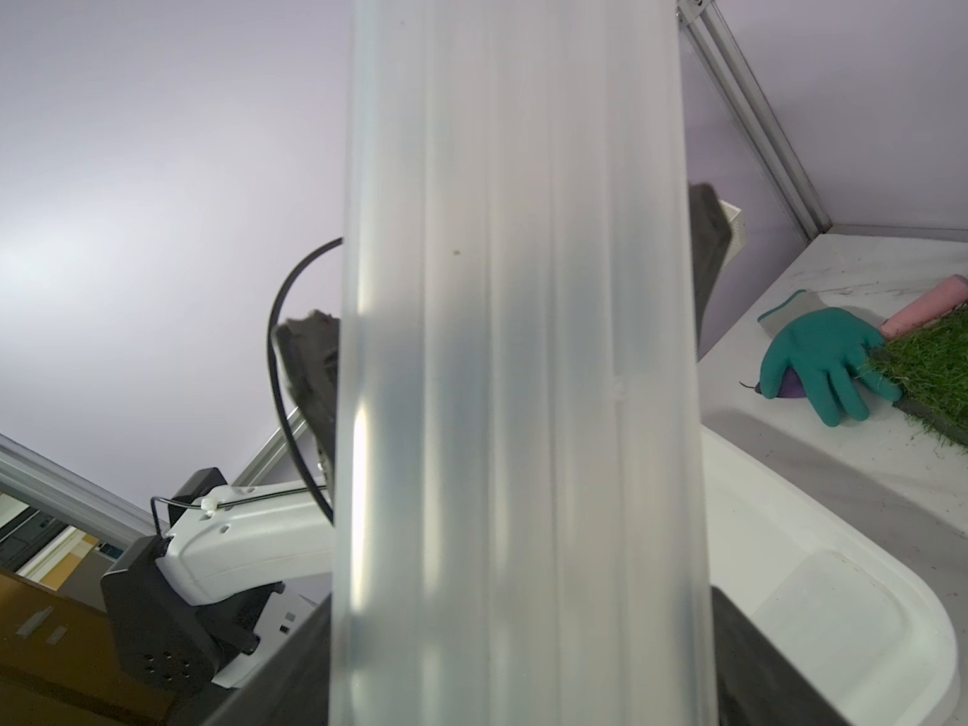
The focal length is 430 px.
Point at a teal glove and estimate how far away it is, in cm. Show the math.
Pixel: (828, 340)
Opposite edges: (773, 339), (900, 397)
Size in pixels = √((900 - 773)² + (397 - 339)²) = 140 px
Actual size ≈ 15.1 cm
Depth = focal length · actual size / size in pixels = 430 · 15.1 / 140 = 46.4 cm
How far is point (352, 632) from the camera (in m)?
0.077
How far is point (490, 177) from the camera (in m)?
0.085
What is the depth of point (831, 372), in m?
0.466
